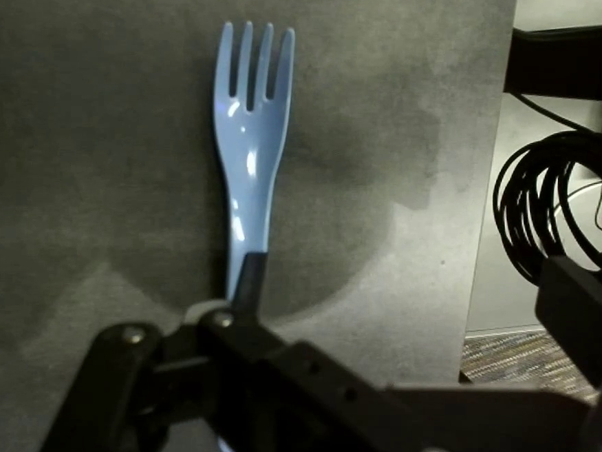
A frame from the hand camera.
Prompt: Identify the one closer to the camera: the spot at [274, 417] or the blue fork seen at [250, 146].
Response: spot at [274, 417]

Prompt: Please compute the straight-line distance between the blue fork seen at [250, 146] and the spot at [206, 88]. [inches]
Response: 1.0

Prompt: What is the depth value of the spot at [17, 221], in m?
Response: 0.175

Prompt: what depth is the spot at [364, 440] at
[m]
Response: 0.072

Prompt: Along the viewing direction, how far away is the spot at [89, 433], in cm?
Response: 8.3

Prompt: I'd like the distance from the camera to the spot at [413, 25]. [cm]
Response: 19.1

